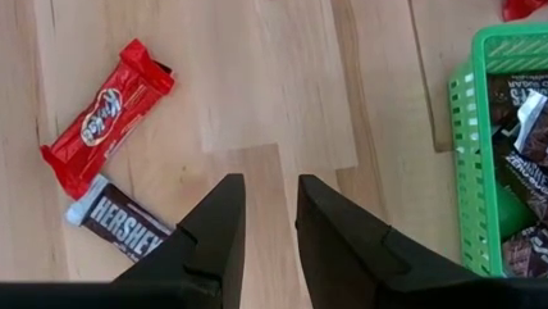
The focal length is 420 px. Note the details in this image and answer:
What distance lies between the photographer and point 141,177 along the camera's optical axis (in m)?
0.241

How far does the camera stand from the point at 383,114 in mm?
243

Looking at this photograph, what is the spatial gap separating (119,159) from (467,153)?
18.9 cm

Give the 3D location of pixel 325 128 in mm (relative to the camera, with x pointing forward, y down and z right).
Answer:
(243, -15, 29)

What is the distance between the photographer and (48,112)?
0.239 m

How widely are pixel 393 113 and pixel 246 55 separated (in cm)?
9.1

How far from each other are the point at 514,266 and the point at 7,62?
1.004 feet

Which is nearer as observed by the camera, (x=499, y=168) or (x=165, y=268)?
(x=165, y=268)

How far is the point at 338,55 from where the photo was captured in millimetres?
242

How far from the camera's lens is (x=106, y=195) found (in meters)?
0.234

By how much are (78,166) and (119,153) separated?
24 mm

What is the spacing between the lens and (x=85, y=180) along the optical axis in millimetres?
231

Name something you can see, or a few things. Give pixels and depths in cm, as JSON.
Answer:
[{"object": "green basket", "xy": [466, 130], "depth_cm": 21.6}, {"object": "loose red bar", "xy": [108, 117], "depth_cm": 22.7}, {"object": "brown bar", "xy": [120, 225], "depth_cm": 23.3}]

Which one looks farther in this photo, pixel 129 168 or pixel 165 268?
pixel 129 168

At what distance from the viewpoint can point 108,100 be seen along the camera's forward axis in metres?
0.227

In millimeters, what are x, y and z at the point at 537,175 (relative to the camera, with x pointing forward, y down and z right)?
(223, 10, 133)

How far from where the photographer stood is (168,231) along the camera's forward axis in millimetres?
238

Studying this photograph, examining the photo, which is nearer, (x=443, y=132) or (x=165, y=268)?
(x=165, y=268)
